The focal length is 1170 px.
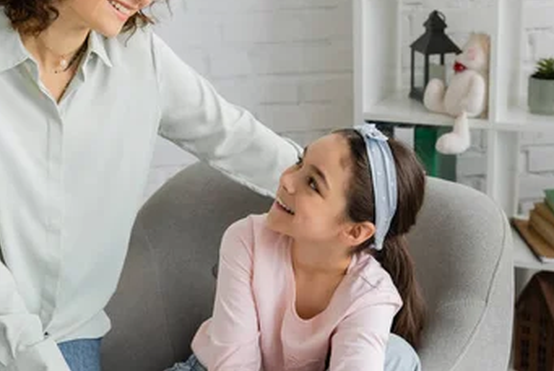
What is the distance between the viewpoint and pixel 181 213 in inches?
79.0

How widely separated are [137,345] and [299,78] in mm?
1085

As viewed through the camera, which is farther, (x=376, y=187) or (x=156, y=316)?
(x=156, y=316)

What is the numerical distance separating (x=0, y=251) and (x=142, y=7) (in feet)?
1.33

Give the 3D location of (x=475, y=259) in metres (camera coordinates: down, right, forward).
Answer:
(0.11, 0.30, 1.78)

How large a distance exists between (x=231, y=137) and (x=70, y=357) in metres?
0.42

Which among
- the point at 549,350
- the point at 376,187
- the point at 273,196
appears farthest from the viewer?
the point at 549,350

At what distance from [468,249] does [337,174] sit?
0.32 metres

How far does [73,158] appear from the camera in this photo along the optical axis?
1.71 metres

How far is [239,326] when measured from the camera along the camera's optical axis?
1.62 metres

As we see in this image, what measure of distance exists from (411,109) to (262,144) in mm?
765

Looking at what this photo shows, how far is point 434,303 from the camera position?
1797 millimetres

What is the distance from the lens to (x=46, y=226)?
1716 millimetres

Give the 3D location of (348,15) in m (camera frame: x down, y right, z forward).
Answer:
(-0.41, 0.17, 2.79)

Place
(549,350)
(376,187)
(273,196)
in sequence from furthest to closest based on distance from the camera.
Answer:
(549,350), (273,196), (376,187)

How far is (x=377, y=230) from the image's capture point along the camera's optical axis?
5.24 ft

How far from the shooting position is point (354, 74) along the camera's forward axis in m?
2.53

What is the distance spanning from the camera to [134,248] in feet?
6.50

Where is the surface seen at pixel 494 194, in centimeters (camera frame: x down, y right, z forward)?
(2, 48, 254)

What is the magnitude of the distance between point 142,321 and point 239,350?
366 millimetres

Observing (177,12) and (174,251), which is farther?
(177,12)

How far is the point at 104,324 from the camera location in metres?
1.82

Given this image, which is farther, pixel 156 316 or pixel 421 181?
pixel 156 316
